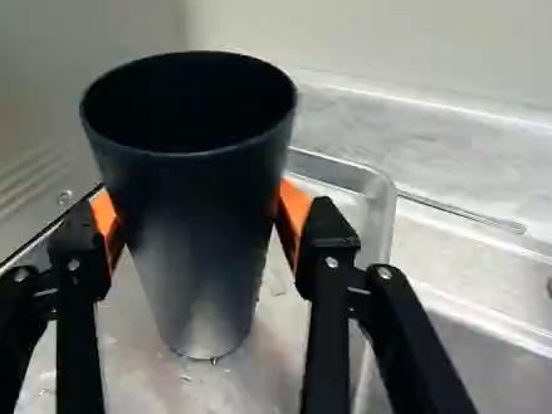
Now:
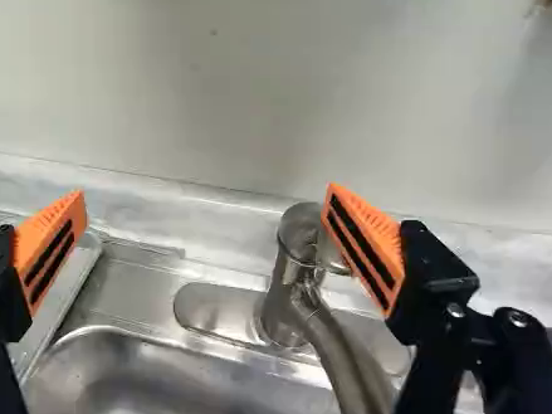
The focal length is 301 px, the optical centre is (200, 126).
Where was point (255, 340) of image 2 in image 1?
out of view
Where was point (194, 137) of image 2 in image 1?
out of view
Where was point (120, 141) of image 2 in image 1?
[463, 27]
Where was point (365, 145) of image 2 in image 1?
out of view
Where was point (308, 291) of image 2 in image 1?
out of view
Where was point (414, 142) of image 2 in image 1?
out of view
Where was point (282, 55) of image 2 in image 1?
out of view
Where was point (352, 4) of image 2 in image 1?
out of view
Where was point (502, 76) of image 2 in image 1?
out of view
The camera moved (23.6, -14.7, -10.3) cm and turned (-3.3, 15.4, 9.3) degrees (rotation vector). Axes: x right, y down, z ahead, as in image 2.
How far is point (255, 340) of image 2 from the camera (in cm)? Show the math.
Match in image 1: out of view, so can't triangulate
Depth by eye ≈ 32.5 cm
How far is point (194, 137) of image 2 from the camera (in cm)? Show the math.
Match in image 1: out of view, so can't triangulate
Depth by eye ≈ 36.0 cm
